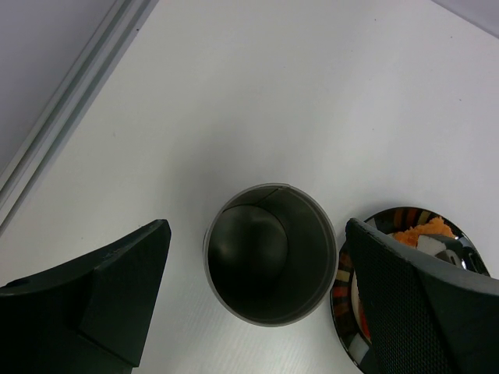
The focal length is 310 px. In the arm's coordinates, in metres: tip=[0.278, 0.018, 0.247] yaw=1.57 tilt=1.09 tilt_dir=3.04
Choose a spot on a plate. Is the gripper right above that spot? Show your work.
Plate: pixel (394, 220)
Going straight down, the gripper lands at: (222, 241)
Offset right in the image ≈ 0.220 m
Offset up in the image ≈ 0.028 m
Image right, in the arm's axes = (cos(yaw), sin(yaw)) = (cos(1.57), sin(1.57)) = (0.001, 1.000)
Image up, in the arm's axes = (-sin(yaw), cos(yaw)) = (-1.000, 0.001)
Move = offset right * image right + offset up * image up = 0.220 * (0.001, 1.000) + 0.028 * (-1.000, 0.001) = (-0.028, 0.220) m
New position = tip + move = (0.278, 0.018) + (-0.028, 0.220) = (0.250, 0.238) m
Length of the move = sqrt((-0.028)^2 + 0.220^2) = 0.222 m
Lined up (within 0.02 m)? 0.222 >= 0.02, so no
